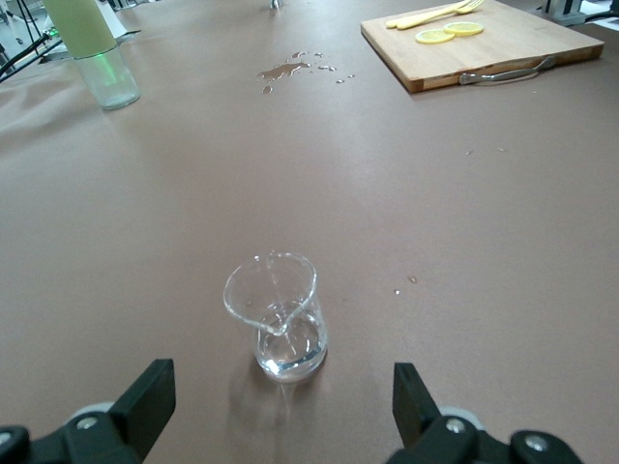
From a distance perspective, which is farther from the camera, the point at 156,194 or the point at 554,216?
the point at 156,194

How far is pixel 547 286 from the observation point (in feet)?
0.752

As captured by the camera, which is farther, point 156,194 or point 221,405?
point 156,194

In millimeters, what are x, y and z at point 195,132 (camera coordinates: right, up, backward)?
(-152, 132, -489)

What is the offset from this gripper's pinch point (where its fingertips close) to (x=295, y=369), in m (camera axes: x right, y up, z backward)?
(0.001, -0.017, -0.046)

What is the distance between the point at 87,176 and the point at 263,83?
0.294m

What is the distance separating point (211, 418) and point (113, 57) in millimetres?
597

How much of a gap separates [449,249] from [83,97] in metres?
0.734

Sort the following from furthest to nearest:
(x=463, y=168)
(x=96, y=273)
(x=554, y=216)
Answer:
(x=463, y=168) > (x=96, y=273) > (x=554, y=216)

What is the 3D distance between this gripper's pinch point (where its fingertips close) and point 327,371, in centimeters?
5.5

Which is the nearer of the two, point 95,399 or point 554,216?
point 95,399

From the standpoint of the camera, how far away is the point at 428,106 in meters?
0.436

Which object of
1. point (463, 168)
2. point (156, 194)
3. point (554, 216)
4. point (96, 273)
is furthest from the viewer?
point (156, 194)

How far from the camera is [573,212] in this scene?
0.895 feet

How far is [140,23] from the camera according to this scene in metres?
1.219

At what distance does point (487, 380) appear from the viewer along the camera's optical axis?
19.4 cm

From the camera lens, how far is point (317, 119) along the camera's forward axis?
18.06 inches

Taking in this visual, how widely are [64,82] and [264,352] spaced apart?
0.865 meters

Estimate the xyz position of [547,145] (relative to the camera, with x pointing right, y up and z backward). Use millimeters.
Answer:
(216, 81, -340)

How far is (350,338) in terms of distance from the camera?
22.6 centimetres

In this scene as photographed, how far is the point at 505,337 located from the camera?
209 millimetres

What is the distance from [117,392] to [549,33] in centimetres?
63.7

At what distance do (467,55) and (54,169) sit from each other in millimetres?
558

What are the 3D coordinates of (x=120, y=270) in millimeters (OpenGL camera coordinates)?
(-159, -30, -308)

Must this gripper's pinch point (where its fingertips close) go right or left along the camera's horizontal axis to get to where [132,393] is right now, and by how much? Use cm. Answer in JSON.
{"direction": "left", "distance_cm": 4.7}

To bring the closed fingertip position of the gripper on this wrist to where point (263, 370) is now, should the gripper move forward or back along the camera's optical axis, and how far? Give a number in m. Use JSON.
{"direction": "forward", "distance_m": 0.055}

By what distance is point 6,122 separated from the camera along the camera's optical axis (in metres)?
0.659
